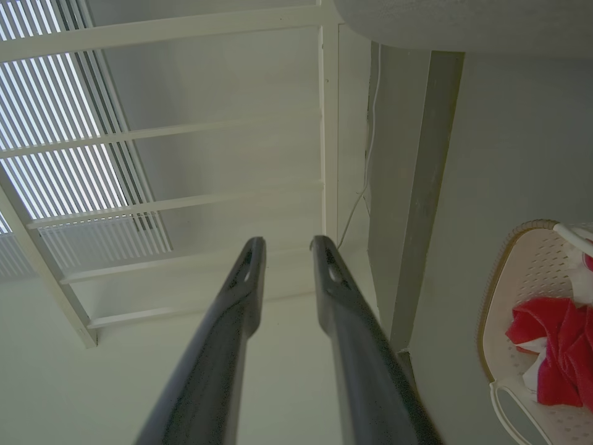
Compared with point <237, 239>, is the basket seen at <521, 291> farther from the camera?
No
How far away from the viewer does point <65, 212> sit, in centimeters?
82.7 cm
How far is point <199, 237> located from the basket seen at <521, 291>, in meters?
0.927 m
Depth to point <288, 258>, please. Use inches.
43.3 in
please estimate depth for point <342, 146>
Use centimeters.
102.0 cm
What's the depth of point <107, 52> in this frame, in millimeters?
706 mm
